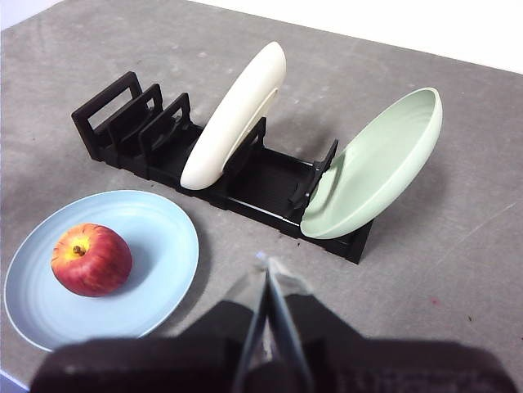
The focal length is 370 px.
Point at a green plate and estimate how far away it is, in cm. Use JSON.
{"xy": [382, 160], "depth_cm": 42.5}
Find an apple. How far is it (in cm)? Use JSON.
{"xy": [91, 262], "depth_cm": 35.2}
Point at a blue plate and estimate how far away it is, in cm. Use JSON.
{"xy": [51, 317], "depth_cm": 37.3}
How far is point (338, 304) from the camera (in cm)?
39.5
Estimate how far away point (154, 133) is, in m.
0.487
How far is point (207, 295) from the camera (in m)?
0.401
